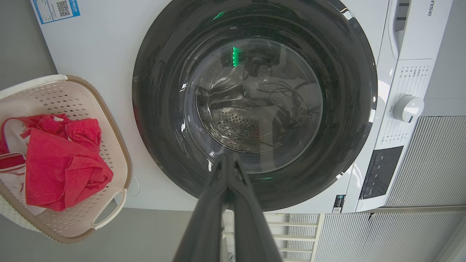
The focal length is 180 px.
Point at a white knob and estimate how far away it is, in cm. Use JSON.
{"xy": [408, 108], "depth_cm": 31.8}
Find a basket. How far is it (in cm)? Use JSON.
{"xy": [57, 94], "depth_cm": 32.5}
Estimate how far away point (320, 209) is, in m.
0.46
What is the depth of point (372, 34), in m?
0.28
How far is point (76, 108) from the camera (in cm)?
35.3
